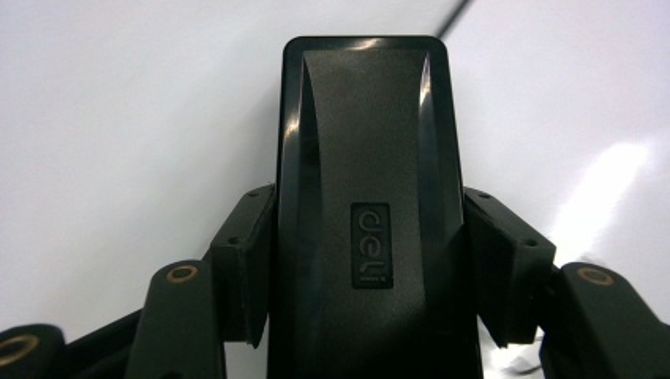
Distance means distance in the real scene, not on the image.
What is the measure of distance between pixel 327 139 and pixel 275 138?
5.4cm

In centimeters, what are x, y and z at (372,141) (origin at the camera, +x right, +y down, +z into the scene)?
(0.9, -1.2, 8.4)

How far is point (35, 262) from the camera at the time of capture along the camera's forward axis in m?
0.13

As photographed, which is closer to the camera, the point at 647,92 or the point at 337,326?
the point at 337,326

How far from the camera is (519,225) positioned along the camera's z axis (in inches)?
2.81

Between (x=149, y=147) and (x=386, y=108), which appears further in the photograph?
(x=149, y=147)

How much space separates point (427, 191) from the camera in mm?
81

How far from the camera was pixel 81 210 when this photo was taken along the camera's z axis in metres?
0.13

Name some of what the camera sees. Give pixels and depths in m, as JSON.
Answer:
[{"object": "eraser", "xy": [367, 206], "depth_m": 0.080}]

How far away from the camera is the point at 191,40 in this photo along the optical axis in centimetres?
14.9

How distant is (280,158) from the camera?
85 mm

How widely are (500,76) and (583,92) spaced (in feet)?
0.10

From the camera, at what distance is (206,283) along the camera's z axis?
6.1 cm

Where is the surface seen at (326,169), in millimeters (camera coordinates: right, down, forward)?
(-2, -5, 83)

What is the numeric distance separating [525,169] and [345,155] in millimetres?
74

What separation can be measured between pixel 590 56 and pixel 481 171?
6.5cm

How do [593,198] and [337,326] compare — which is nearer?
[337,326]

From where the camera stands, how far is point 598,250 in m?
0.11
